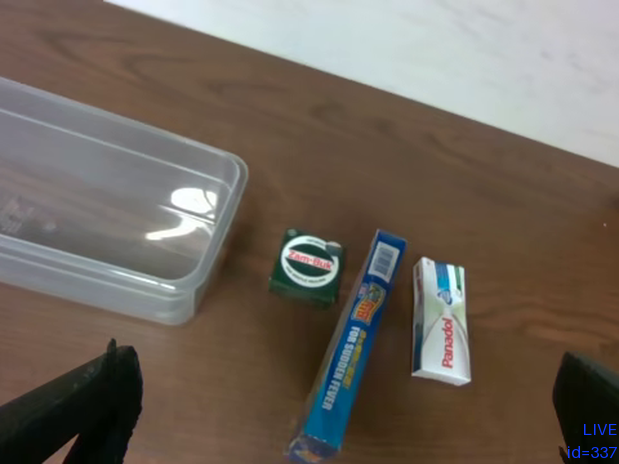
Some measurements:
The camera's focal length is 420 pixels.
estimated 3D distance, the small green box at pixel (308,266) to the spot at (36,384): 22.8 centimeters
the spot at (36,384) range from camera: 32.5 centimeters
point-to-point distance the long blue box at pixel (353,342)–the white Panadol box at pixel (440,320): 14.5 centimeters
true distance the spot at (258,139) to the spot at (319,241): 16.6 centimeters
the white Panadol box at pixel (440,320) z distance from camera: 39.1 centimeters
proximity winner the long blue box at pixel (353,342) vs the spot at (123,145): The long blue box at pixel (353,342)
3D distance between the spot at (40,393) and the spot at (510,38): 61.0 centimeters
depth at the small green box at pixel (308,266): 39.9 centimeters
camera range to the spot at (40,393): 7.4 centimeters
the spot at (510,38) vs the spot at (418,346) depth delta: 13.4 centimeters
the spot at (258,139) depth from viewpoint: 50.8 centimeters
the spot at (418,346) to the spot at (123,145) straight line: 31.8 centimeters
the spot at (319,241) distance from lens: 41.6 centimeters
